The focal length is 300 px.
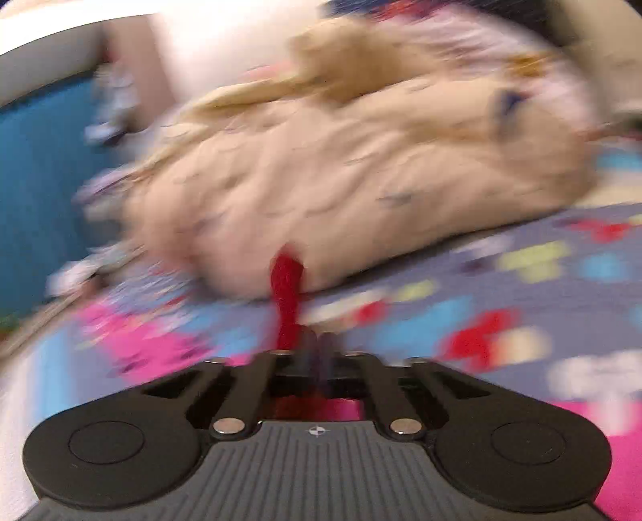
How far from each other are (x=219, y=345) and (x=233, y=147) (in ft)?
0.860

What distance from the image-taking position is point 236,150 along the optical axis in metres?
0.375

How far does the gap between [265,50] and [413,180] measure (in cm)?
202.8

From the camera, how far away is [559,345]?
0.150m

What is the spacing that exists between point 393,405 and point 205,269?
0.489m

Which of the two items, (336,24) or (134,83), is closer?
(336,24)

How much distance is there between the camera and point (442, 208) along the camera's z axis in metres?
0.319

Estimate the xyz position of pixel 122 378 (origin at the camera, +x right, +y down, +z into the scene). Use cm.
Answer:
(-27.8, 15.6, 34.4)

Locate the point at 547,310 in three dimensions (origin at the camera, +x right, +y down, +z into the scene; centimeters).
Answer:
(17.9, 3.3, 18.2)

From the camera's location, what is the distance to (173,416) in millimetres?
57

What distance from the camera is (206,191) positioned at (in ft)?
1.263

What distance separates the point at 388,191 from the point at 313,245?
4.14 inches

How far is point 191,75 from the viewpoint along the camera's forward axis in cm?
177.6

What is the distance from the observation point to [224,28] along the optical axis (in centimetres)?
159.4

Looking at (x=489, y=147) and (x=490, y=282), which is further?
(x=489, y=147)

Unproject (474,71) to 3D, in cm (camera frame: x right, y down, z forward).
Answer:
(29.0, -36.6, 41.2)

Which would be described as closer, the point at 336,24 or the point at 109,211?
the point at 336,24

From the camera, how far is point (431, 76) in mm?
367

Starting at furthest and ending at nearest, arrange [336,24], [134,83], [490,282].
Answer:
[134,83] > [336,24] > [490,282]

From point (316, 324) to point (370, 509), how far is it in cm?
28.0

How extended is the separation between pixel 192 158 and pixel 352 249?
0.269 metres

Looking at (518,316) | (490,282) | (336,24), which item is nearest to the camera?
(518,316)

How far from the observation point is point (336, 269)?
0.361m
